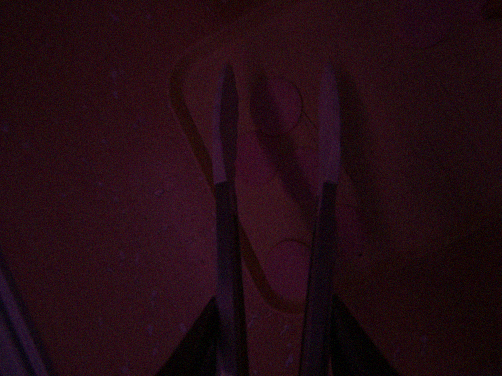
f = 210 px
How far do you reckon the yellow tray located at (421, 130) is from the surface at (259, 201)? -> Approx. 142 millimetres
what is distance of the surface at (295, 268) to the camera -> Approx. 171 millimetres
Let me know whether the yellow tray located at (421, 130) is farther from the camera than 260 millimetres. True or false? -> False
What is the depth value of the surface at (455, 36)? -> Approx. 154 millimetres
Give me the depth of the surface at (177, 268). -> Approx. 190 millimetres
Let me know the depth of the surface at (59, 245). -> Approx. 204 millimetres
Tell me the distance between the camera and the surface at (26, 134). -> Approx. 206 millimetres
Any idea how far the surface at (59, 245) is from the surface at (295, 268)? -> Approx. 208 millimetres
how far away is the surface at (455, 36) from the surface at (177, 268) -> Approx. 292 millimetres
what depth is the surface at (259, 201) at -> Approx. 178 millimetres
